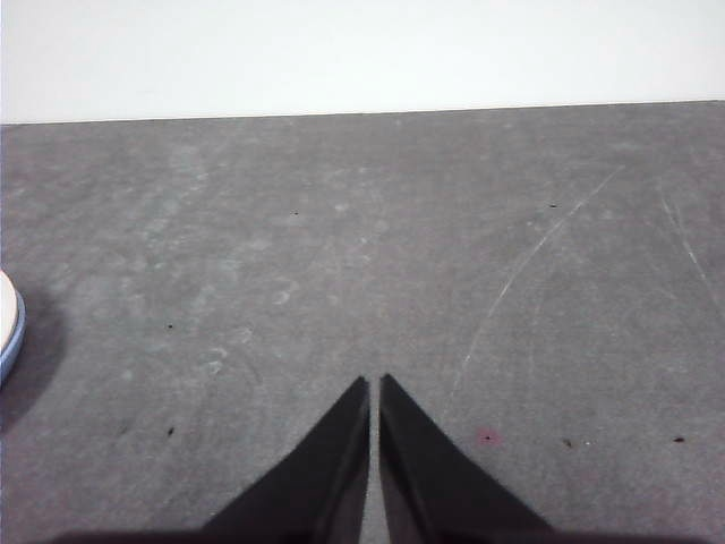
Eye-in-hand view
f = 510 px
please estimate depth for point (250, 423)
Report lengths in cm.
26.4 centimeters
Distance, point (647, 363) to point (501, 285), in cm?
10.3 centimeters
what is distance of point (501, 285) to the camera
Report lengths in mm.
358 millimeters
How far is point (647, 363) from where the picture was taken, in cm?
29.0 centimeters
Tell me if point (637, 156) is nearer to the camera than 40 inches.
yes
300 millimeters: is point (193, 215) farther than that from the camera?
yes
